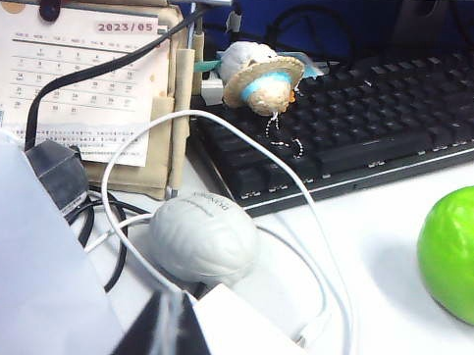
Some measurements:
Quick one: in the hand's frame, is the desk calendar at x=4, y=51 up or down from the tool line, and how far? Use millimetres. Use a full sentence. The up/down offset of the desk calendar at x=4, y=51 from the tool axis, in the tool frame, is 39 millimetres down.
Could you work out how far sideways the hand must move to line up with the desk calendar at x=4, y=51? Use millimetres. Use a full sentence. Seen from the wrist camera, the desk calendar at x=4, y=51 is offset from the fingertips by 152 millimetres to the left.
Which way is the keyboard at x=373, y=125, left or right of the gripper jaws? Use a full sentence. For alignment with the keyboard at x=373, y=125, the direction of travel is right.
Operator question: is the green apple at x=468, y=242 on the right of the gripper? yes
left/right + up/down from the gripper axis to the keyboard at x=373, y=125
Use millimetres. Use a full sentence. The sideways and vertical offset from the gripper's axis to the keyboard at x=373, y=125 is 150 millimetres to the right and 120 millimetres down.
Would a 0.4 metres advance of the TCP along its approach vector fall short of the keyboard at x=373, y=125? no
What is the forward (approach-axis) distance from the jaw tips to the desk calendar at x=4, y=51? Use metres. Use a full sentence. In the pointing direction, the distance still to close between the jaws and the desk calendar at x=4, y=51 is 0.256 metres.
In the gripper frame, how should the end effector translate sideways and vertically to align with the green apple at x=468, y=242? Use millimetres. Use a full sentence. To line the gripper up with the green apple at x=468, y=242 in its own frame, it should move 150 millimetres to the right and 102 millimetres down.
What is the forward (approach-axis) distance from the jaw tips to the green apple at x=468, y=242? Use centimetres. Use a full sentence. Measured along the approach axis, the fingertips are short of the green apple at x=468, y=242 by 12.3 centimetres.
